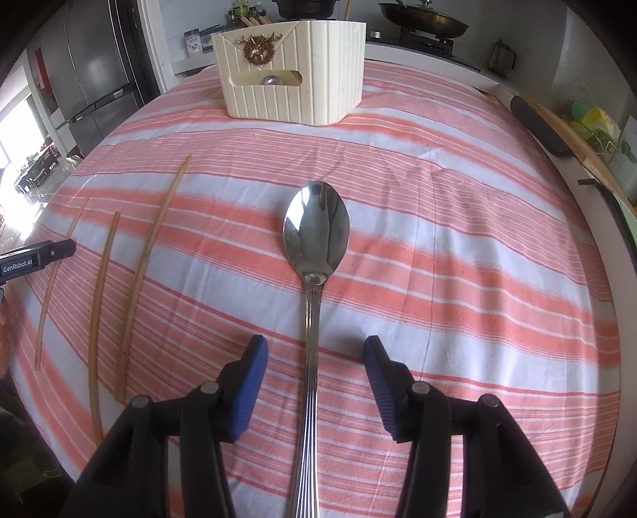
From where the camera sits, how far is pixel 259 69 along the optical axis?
18.7 centimetres

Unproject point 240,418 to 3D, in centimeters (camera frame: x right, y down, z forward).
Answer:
(-2.5, 4.8, 7.0)

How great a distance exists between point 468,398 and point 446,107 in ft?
1.304

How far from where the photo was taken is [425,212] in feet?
0.553

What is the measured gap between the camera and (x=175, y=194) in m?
0.187

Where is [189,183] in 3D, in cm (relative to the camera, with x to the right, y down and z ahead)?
(-11.5, -8.5, 19.4)

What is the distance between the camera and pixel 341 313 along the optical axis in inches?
5.22

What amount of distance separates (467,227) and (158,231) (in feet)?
0.804

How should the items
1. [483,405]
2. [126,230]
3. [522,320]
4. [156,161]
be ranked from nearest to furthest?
[483,405] < [522,320] < [126,230] < [156,161]

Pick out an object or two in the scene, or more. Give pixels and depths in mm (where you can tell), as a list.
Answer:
- spoon [314, 255]: 144 mm
- pink-and-white striped tablecloth [457, 238]: 157 mm
- gold ornament [259, 50]
- dark pan [421, 17]
- cream utensil holder [294, 67]: 176 mm

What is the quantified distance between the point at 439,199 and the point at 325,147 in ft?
0.377

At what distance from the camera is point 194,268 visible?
14.8cm

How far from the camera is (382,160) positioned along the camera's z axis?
0.200 m

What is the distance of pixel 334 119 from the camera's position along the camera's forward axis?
23.1cm

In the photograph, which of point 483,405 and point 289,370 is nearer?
point 483,405

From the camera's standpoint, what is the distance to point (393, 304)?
13.5cm

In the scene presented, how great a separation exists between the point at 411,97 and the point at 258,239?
0.344m

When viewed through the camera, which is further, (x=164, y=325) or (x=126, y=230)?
(x=126, y=230)
